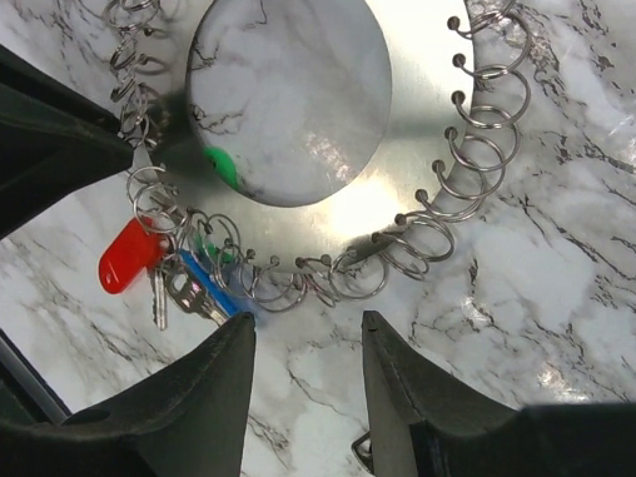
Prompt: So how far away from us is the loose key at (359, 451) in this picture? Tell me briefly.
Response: About 8.6 inches from the camera.

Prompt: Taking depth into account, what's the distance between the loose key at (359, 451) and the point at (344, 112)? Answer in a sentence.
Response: The distance is about 5.8 inches.

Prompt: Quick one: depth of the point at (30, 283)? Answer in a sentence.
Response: The depth is 11.1 inches.

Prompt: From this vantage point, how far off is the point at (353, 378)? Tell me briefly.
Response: Estimated at 8.3 inches.

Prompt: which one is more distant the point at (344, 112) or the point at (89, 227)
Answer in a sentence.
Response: The point at (89, 227), it's more distant.

